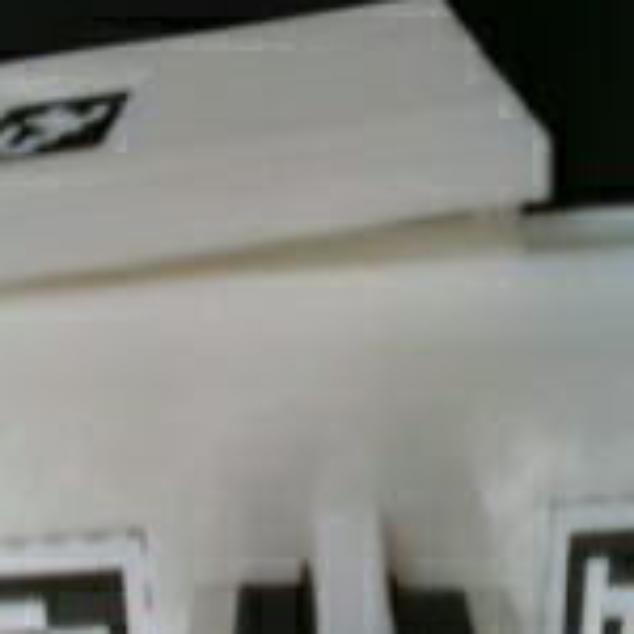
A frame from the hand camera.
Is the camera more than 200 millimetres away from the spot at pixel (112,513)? No
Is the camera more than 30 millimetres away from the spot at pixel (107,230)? Yes
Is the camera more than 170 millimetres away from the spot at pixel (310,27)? No
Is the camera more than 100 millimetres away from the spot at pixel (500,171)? No
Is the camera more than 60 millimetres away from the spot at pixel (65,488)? Yes
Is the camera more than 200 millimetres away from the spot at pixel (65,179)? No
